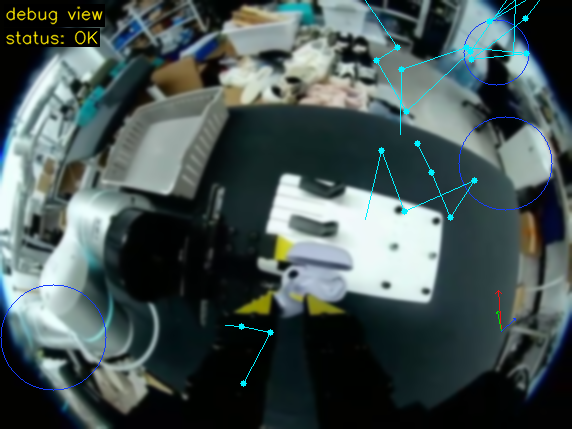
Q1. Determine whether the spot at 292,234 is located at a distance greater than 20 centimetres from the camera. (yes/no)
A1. Yes

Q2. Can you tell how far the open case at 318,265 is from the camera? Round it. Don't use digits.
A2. Thirteen centimetres

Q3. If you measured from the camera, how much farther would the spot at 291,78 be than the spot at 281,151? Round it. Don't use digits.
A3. Twenty-one centimetres

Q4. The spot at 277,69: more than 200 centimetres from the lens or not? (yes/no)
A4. No

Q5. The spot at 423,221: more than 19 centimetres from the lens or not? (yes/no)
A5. Yes

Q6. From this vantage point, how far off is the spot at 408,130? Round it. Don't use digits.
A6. Thirty-one centimetres

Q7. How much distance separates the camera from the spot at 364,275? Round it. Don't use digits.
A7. Twenty-six centimetres

